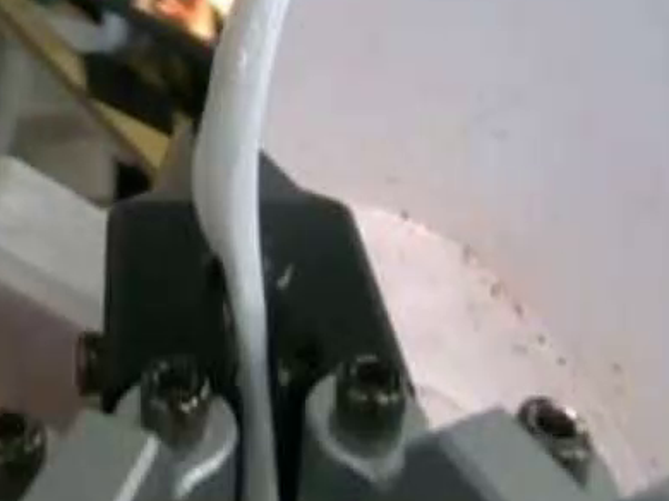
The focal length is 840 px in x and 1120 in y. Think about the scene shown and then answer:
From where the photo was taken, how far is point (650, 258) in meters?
0.25

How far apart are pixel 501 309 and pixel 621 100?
0.169 ft

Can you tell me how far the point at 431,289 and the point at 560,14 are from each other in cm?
6.3

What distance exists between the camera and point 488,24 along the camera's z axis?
224mm

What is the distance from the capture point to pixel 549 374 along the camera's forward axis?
251mm

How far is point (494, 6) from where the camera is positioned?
0.729ft

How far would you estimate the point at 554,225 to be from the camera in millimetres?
247

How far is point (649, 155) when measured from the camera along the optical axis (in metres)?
0.24

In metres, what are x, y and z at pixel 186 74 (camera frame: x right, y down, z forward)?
(-0.252, -0.226, 1.404)

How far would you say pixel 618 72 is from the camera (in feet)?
0.77

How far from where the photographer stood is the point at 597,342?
25.3 centimetres

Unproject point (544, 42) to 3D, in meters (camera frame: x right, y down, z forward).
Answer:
(0.052, -0.041, 0.230)

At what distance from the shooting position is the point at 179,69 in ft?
4.60

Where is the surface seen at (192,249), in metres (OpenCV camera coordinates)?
(-0.021, 0.000, 0.120)

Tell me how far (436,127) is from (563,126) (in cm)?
3.4
